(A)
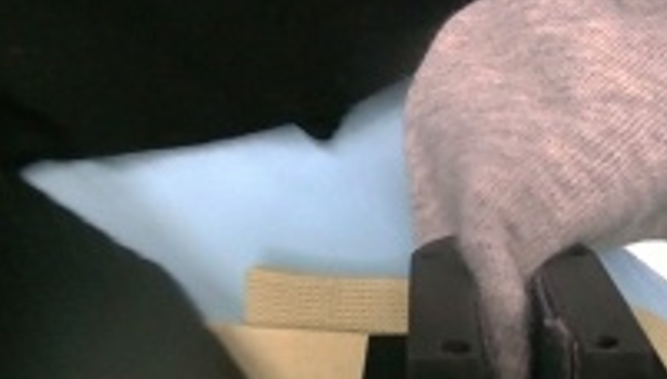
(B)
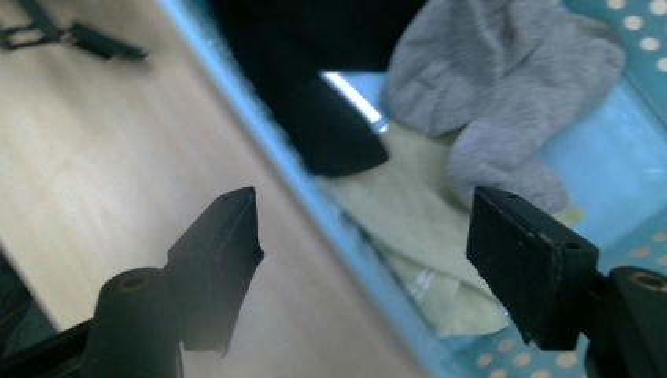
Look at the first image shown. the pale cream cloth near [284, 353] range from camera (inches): 6
